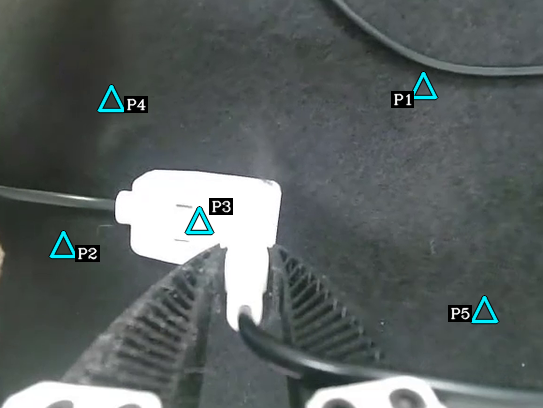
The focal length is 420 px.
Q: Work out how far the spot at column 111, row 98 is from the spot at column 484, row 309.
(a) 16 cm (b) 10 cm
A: (a)
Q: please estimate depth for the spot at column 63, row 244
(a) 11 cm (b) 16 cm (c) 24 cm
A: (b)
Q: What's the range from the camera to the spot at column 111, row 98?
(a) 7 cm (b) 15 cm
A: (b)
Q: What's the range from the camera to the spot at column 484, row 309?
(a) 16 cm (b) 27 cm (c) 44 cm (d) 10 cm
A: (a)
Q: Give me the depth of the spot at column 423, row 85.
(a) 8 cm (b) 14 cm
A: (b)
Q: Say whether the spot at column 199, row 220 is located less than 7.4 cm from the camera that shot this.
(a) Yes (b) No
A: (b)
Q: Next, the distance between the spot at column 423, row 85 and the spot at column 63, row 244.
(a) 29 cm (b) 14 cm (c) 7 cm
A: (b)
